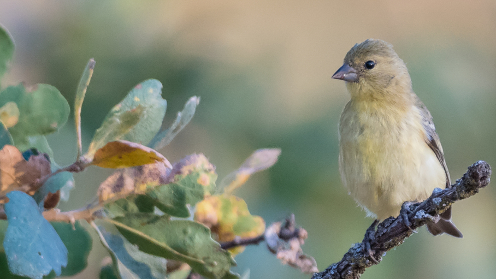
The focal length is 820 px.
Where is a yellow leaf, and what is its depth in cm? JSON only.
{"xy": [126, 155], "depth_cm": 34.6}
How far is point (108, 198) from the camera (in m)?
0.360
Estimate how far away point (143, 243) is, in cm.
36.0
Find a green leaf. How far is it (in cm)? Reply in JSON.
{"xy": [176, 242], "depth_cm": 35.7}
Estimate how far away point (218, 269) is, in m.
0.357
